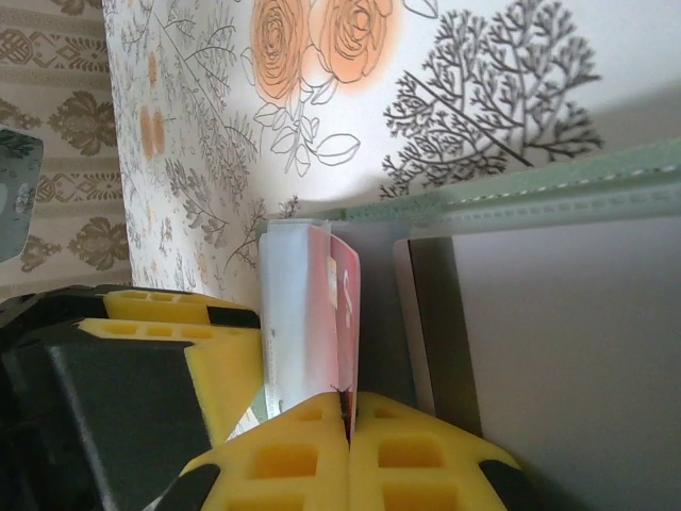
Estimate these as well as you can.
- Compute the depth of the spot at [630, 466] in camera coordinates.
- 6.1 centimeters
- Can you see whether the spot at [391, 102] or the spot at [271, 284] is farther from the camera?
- the spot at [271, 284]
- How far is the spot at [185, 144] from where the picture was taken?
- 22.9 centimeters
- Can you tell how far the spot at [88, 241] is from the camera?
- 49.5 centimeters
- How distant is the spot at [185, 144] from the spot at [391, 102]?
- 16.8 centimeters
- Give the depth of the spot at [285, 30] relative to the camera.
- 12.8 centimeters
